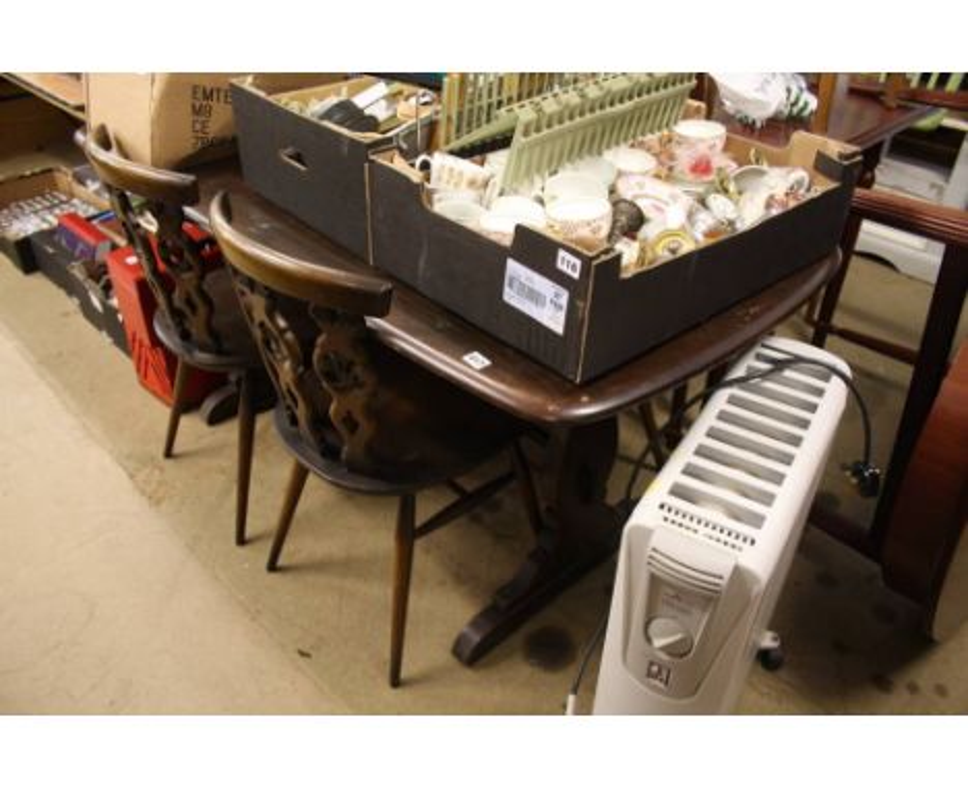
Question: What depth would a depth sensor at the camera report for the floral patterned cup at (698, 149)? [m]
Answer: 1.70 meters

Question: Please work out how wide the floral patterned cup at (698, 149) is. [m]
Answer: 0.09 meters

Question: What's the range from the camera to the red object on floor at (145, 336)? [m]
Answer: 2.35 meters

